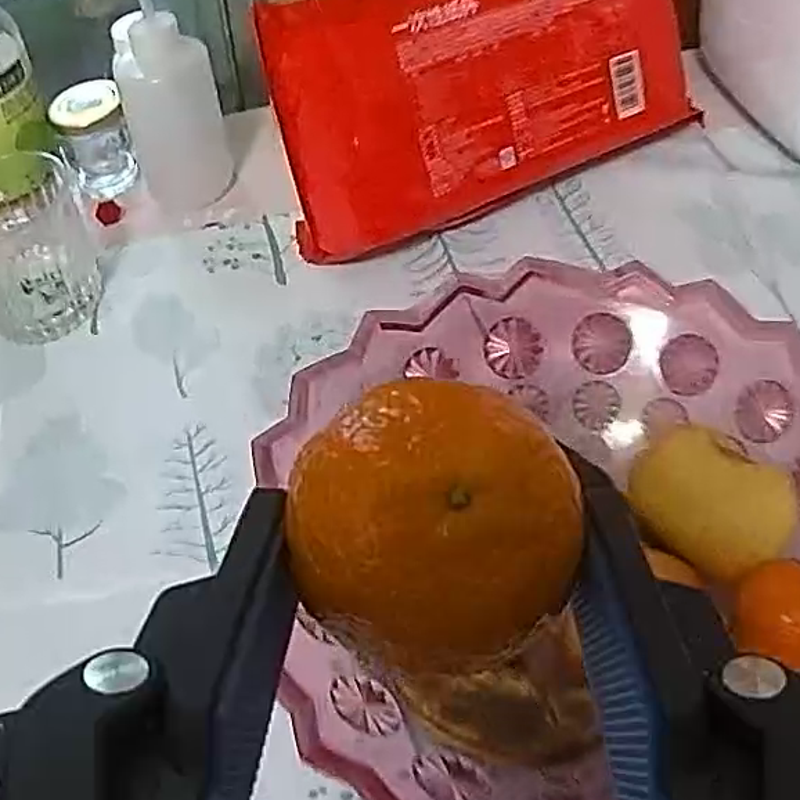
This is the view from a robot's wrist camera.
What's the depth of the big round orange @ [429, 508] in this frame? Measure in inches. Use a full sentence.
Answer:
The z-distance from the camera to the big round orange @ [429, 508] is 3.8 inches.
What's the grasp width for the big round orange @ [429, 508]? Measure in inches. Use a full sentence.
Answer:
A grasp on the big round orange @ [429, 508] requires a jaw opening of about 1.5 inches.
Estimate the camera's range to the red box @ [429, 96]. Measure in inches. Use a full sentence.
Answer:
In this image, the depth of the red box @ [429, 96] is roughly 18.2 inches.
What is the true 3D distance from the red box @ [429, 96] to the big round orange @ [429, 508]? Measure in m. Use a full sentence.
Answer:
The real-world distance between the red box @ [429, 96] and the big round orange @ [429, 508] is approximately 0.391 metres.
